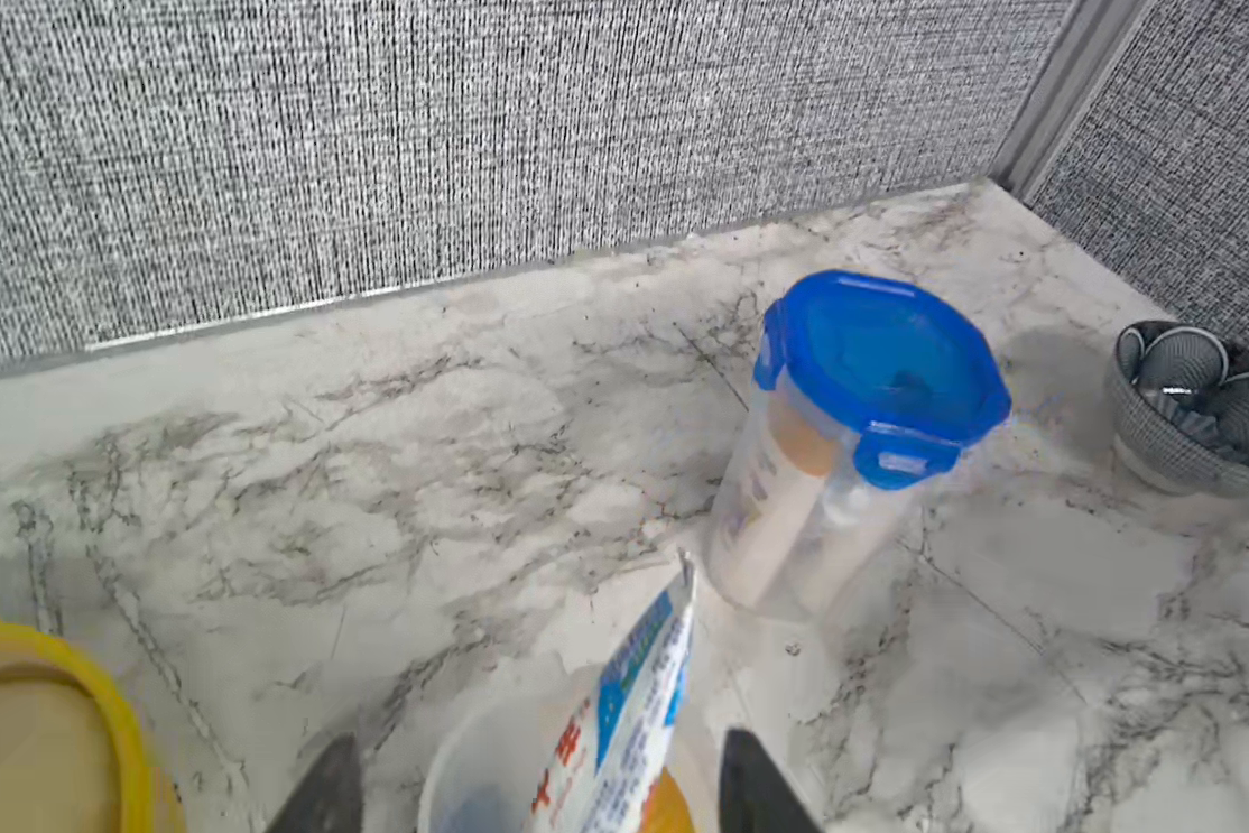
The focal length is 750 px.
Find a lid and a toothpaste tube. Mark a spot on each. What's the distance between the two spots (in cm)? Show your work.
Lid: at (886, 358), depth ≈ 27.7 cm
Toothpaste tube: at (602, 764), depth ≈ 17.1 cm
Gap in the image plane ≈ 14.2 cm
Depth gap = 27.7 - 17.1 = 10.6 cm
Distance = √(gap in the image plane² + depth gap²) = √(14.2² + 10.6²) = 17.7 cm
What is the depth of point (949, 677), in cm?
34.6
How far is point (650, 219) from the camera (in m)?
0.565
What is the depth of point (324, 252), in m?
0.473
